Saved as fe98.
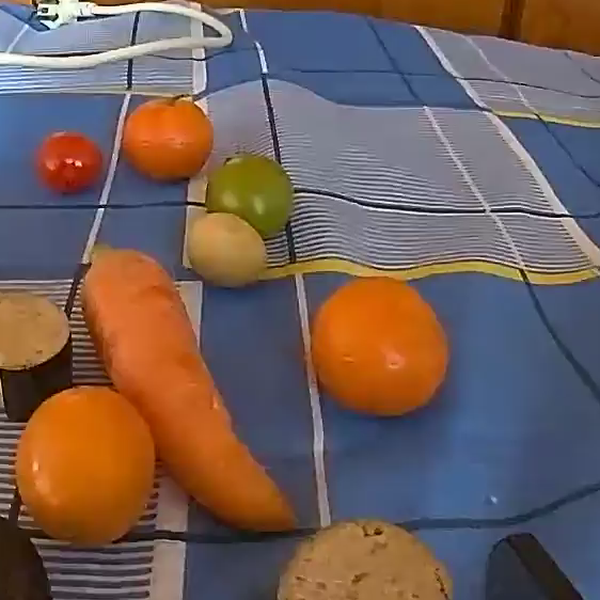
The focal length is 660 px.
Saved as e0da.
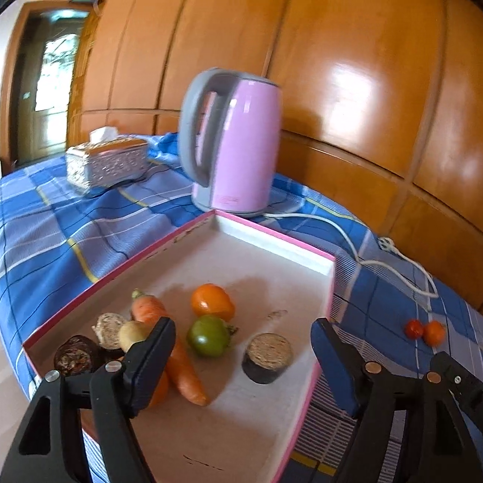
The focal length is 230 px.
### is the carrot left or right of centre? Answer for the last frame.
left

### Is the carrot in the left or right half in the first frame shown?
left

